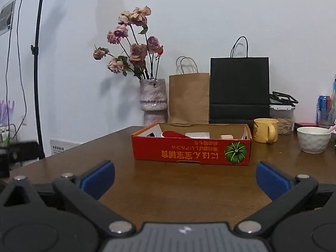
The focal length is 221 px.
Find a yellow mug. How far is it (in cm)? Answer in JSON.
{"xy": [265, 130], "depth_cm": 75.7}
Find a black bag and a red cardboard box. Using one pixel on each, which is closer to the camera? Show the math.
Black bag: at (240, 89), depth ≈ 90.5 cm
Red cardboard box: at (192, 153), depth ≈ 57.8 cm
Depths: 57.8 < 90.5
Answer: red cardboard box
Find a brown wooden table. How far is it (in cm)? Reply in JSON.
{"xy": [186, 187], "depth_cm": 44.5}
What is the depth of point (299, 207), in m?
0.068
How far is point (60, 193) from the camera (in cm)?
7.2
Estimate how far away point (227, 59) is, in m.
0.914
